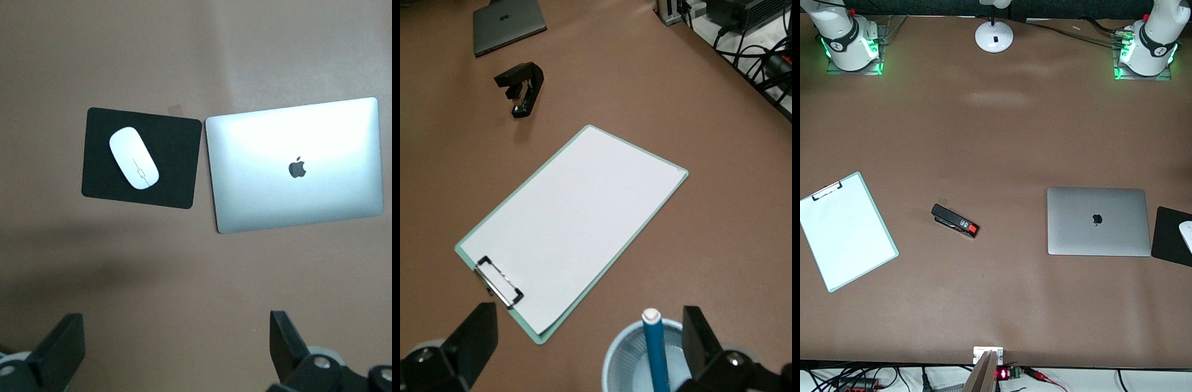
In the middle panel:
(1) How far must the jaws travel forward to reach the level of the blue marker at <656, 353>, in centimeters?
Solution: Approximately 8.4 cm
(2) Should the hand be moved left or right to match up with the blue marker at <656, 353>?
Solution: Right
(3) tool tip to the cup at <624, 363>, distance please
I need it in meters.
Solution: Approximately 0.150 m
